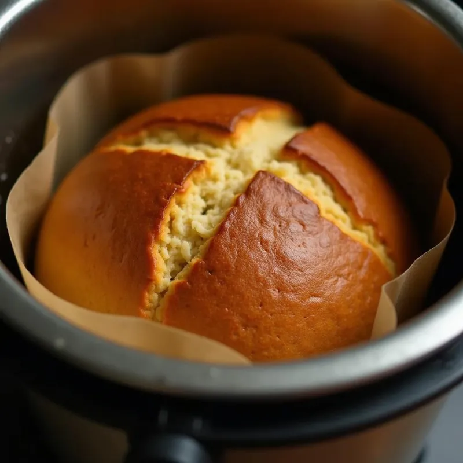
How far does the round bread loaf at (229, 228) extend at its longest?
163 millimeters
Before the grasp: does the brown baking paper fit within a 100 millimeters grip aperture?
no
